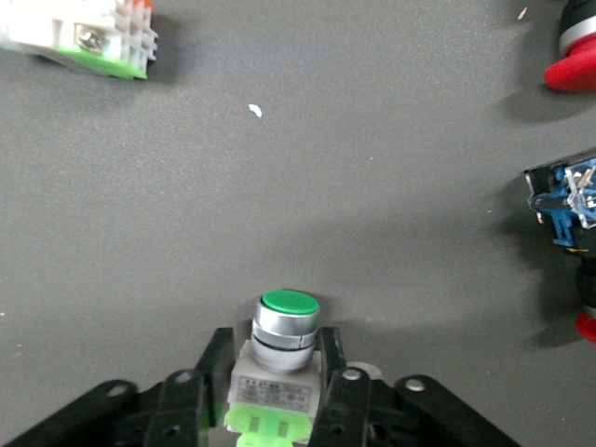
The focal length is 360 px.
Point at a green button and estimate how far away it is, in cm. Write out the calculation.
Pixel: (286, 302)
Edge pixels: (263, 302), (317, 302)
Size in pixels = 317 - 263 = 54 px
True size ≈ 2.4 cm
Distance = focal length · true size / size in pixels = 360 · 2.4 / 54 = 16.0 cm
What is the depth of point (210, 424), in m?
0.125
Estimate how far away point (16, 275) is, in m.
0.172
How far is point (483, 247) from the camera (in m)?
0.160
